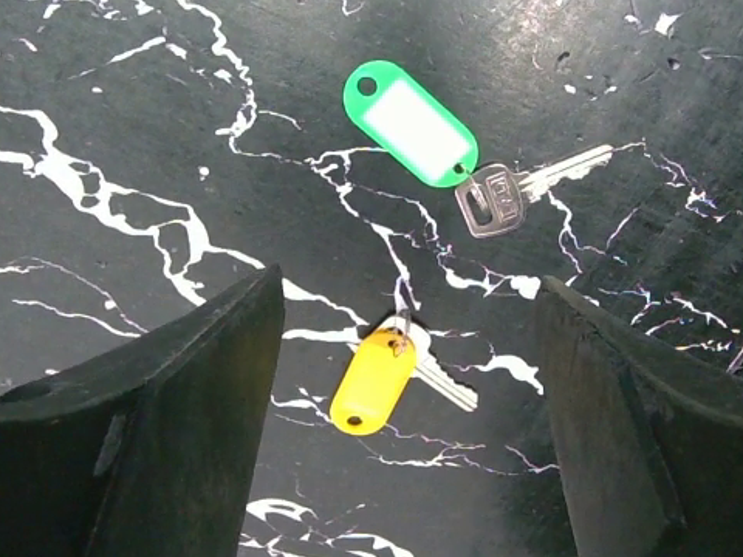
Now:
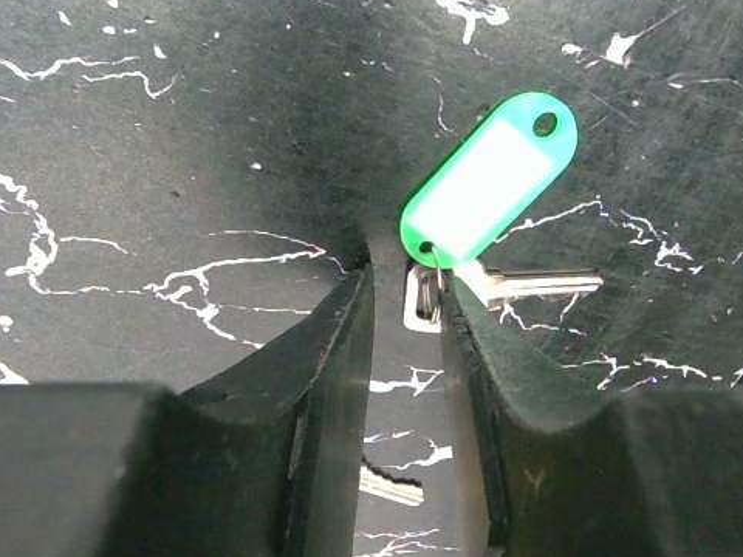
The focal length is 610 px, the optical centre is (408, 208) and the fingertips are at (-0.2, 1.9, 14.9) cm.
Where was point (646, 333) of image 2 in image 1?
[676, 272]
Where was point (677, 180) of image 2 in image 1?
[704, 134]
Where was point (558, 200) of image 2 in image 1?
[612, 137]
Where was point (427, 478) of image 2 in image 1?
[483, 385]
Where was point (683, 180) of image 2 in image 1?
[709, 135]
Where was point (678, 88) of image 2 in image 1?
[707, 59]
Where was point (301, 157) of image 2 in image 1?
[434, 72]
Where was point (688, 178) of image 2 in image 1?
[713, 134]
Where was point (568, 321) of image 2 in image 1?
[613, 247]
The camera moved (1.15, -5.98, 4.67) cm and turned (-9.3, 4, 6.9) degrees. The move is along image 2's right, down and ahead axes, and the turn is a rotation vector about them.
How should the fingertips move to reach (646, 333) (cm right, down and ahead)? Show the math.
Same point in image 1: (676, 272)
Lens distortion: small
Without the rotation = (676, 272) rotated by (9.3, -4, -6.9) degrees = (626, 143)
Shift in y = 143 − 333 = -190 px
Pixels from centre = 143 − 208 = -65 px
Depth = (focal length × move down − pixels from centre × move ahead) / shift = (610 × (-5.98) − (-65) × 4.67) / (-190) = (-3647.8 − (-303.55)) / (-190) = -3344.25 / (-190) = 17.6 cm
Right of the camera = (x − centre x) × depth / focal length = (646 − 408) × 17.6 / 610 = 6.9 cm
Down from the camera = (y − centre y) × depth / focal length = (333 − 208) × 17.6 / 610 = 3.6 cm
Offset = (right, down, depth) − fingertips = (6.9, 3.6, 17.6) − (-0.2, 1.9, 14.9) = (7.1, 1.7, 2.7) cm
Is that point where the fingertips would close? no
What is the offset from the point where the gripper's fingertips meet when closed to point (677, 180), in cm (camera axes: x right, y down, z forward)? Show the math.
Same point in image 1: (704, 134)
Lens distortion: small
Without the rotation = (704, 134) rotated by (9.3, -4, -6.9) degrees = (646, 1)
Shift in y = 1 − 180 = -179 px
Pixels from centre = 1 − 208 = -207 px
Depth = (focal length × move down − pixels from centre × move ahead) / shift = (610 × (-5.98) − (-207) × 4.67) / (-179) = (-3647.8 − (-966.69)) / (-179) = -2681.11 / (-179) = 15.0 cm
Right of the camera = (x − centre x) × depth / focal length = (677 − 408) × 15.0 / 610 = 6.6 cm
Down from the camera = (y − centre y) × depth / focal length = (180 − 208) × 15.0 / 610 = -0.7 cm
Offset = (right, down, depth) − fingertips = (6.6, -0.7, 15.0) − (-0.2, 1.9, 14.9) = (6.8, -2.6, 0.1) cm
Is that point where the fingertips would close? no
